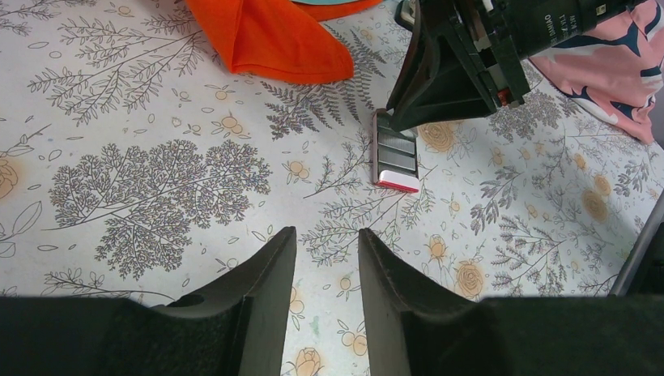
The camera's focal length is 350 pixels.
### how far behind the spot at pixel (44, 119), depth-wise, is the spot at pixel (124, 38)?
(A) 8.0 cm (B) 4.0 cm
(B) 4.0 cm

### What's the camera depth reading for the spot at pixel (158, 101)?
(A) 24.6 cm (B) 38.5 cm
(A) 24.6 cm

### what depth is the spot at pixel (445, 207) at
(A) 11.9 cm (B) 31.0 cm (C) 19.2 cm (D) 50.0 cm
(B) 31.0 cm

### Depth estimate for the spot at pixel (134, 190), please.
(A) 5.0 cm (B) 21.8 cm (C) 10.4 cm (D) 2.4 cm
(B) 21.8 cm

### Tell me if the spot at pixel (270, 283) is beyond 20 cm from the camera.
(A) Yes (B) No
(B) No

